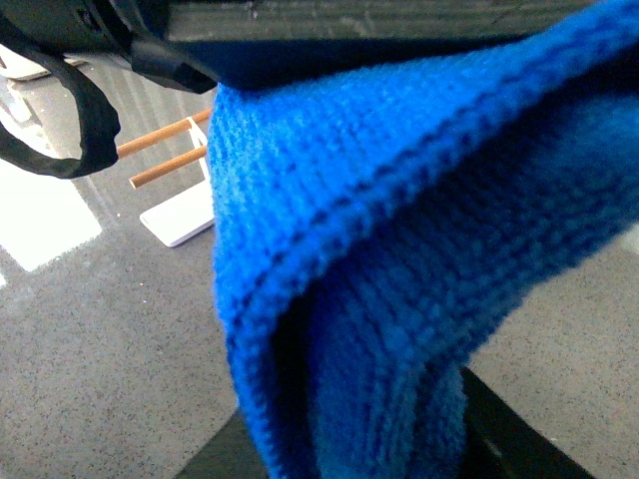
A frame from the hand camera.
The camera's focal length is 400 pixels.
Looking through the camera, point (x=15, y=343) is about 49 cm away.
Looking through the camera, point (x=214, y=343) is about 45 cm away.
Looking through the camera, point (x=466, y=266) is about 5 cm away.
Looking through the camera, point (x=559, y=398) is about 35 cm away.
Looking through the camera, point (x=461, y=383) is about 7 cm away.
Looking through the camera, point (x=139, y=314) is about 50 cm away.
